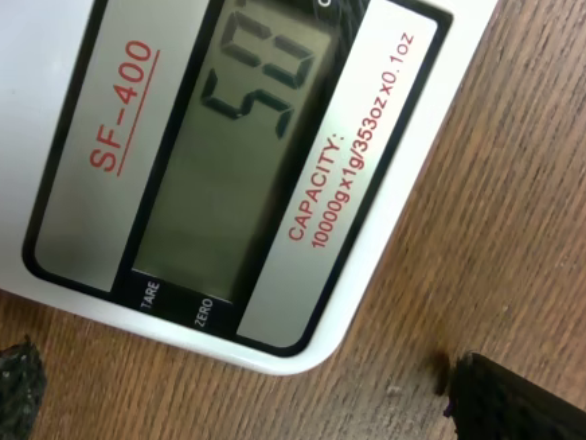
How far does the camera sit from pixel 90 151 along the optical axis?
2.81 inches

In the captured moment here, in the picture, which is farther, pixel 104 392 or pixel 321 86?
pixel 104 392

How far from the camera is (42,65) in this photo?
0.221ft

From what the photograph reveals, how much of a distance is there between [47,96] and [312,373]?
0.080 metres

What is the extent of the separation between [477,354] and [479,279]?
0.016 meters

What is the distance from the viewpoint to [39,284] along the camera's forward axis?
75 mm

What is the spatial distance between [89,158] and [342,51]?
47 millimetres

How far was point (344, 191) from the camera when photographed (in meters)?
0.079

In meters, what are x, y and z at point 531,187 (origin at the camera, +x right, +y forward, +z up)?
(0.050, 0.096, 0.007)

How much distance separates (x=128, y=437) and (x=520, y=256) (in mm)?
102

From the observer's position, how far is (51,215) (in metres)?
0.072

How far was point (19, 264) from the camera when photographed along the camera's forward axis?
0.241 feet

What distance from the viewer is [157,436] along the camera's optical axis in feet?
0.346

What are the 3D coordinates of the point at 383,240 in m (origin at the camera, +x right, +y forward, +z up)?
(0.016, 0.082, -0.004)

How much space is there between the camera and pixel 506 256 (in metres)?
0.098

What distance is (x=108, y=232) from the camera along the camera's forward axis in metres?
0.075

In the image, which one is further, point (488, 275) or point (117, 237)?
point (488, 275)

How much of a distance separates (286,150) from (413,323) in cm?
5.1

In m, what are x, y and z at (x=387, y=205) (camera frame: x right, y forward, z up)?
(0.017, 0.080, 0.003)

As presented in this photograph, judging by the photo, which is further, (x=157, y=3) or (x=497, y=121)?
(x=497, y=121)
